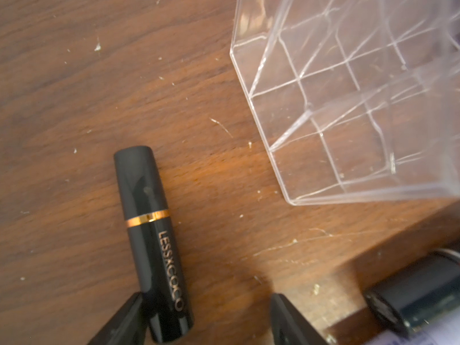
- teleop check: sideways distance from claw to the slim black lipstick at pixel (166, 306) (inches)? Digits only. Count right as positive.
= -0.7
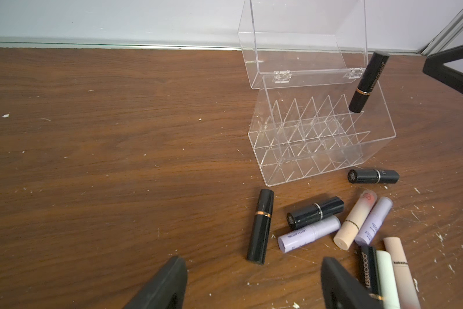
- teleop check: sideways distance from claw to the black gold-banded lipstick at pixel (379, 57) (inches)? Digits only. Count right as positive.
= 6.6
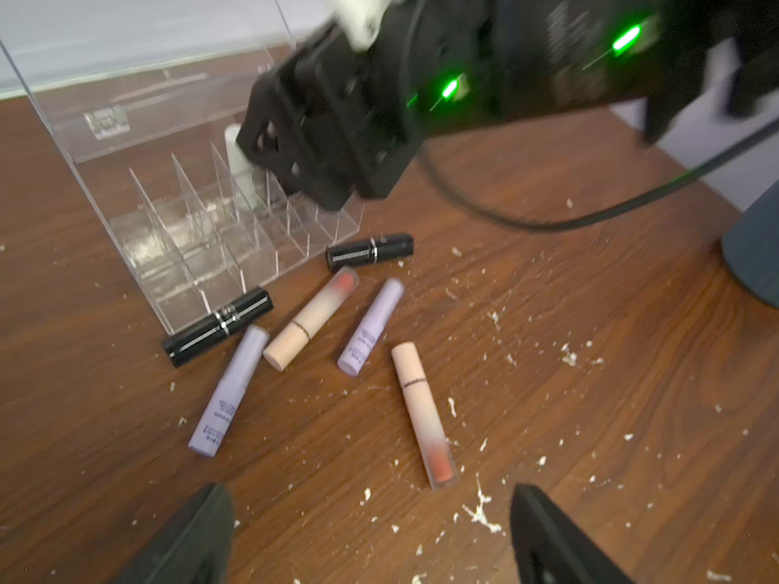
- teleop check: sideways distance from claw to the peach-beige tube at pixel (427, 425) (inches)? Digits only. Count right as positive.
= 1.6
